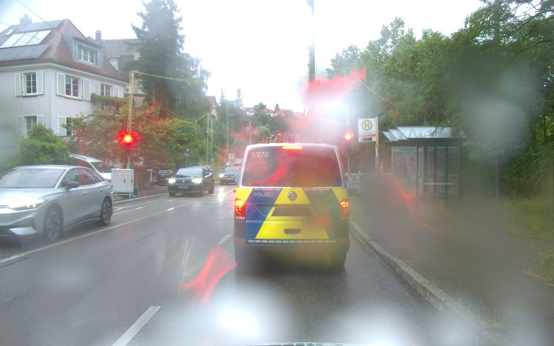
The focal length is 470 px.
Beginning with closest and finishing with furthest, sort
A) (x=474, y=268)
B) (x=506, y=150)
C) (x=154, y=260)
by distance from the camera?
(x=474, y=268) → (x=154, y=260) → (x=506, y=150)

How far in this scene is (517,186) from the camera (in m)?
18.6

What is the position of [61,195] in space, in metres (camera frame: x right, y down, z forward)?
(-4.61, 0.51, 9.78)

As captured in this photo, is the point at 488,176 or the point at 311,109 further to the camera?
the point at 311,109

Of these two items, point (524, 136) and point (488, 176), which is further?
point (488, 176)

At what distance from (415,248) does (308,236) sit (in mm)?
2802

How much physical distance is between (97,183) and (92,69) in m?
28.8

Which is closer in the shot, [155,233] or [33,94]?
[155,233]

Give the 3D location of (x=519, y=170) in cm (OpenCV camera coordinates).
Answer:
(899, 2, 1762)

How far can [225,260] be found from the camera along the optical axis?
7.93 meters

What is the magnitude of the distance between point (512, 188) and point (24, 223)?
714 inches

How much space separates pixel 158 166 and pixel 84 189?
30352 millimetres

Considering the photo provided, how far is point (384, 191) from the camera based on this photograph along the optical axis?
22485 millimetres

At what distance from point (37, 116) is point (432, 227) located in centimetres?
3143

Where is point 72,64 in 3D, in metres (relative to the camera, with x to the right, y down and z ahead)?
(-15.81, -7.61, 35.21)

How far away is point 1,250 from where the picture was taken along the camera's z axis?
336 inches

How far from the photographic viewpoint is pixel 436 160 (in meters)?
17.5

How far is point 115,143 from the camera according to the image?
30674mm

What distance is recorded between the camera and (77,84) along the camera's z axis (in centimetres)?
3799

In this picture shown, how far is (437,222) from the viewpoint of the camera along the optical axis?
1237 centimetres

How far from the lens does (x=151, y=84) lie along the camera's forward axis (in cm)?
5234

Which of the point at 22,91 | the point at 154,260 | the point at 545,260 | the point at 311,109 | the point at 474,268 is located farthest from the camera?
the point at 311,109

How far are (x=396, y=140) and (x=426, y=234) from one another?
297 inches
